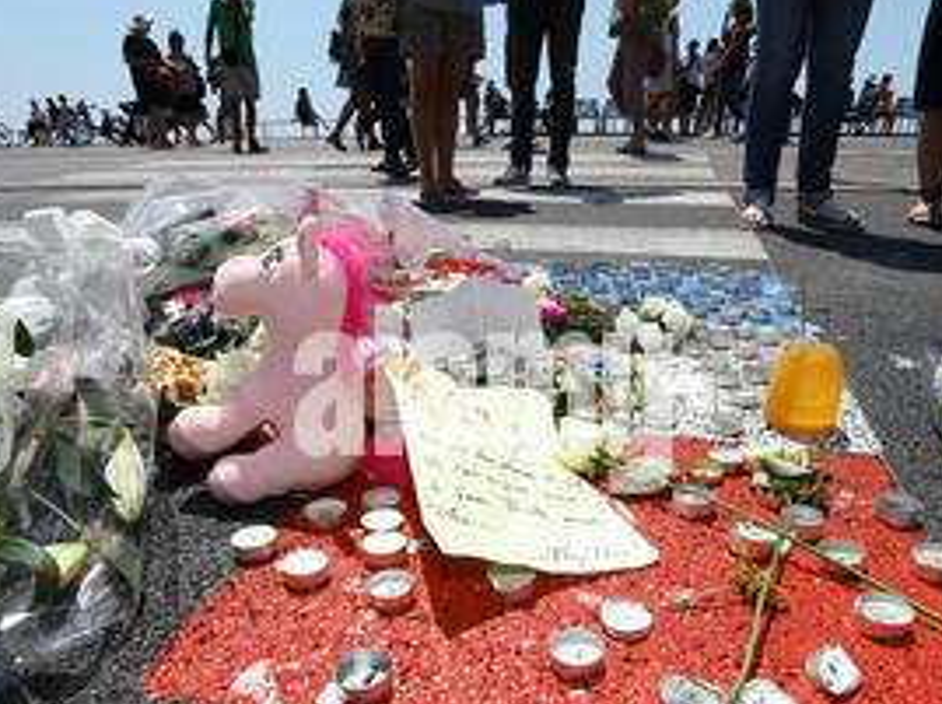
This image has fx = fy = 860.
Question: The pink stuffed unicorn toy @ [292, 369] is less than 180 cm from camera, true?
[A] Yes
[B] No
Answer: A

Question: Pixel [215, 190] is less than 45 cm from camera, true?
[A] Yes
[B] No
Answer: B

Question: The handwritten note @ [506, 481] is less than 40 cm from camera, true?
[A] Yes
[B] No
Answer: B

